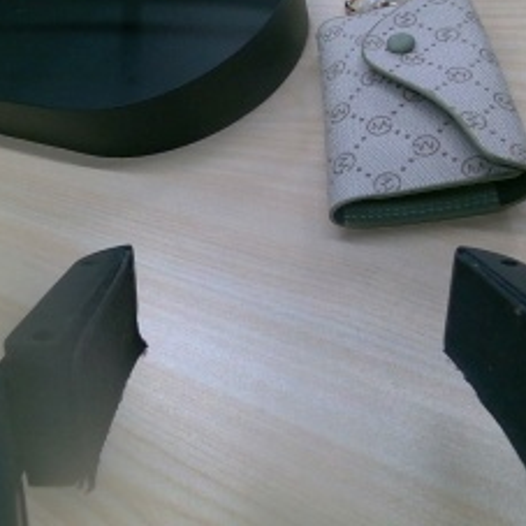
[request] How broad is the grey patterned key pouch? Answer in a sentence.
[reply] Edge to edge, the grey patterned key pouch spans 62 mm.
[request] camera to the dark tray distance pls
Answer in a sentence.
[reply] The dark tray sits 279 mm from the camera.
